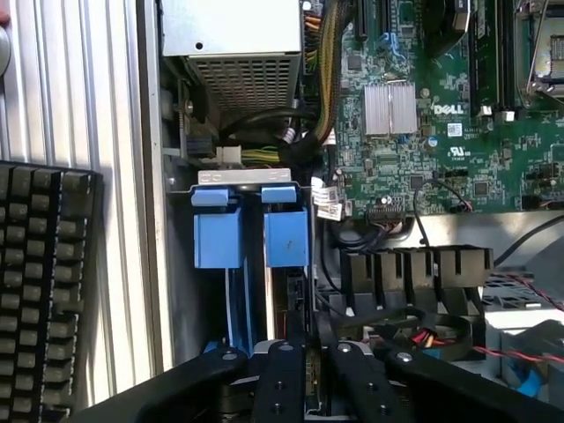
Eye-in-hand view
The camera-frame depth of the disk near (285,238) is 7 inches.
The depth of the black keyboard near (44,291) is 12 inches.
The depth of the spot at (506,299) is 10 inches.
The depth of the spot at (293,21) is 6 inches.
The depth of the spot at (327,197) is 10 inches.
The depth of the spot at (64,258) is 11 inches.
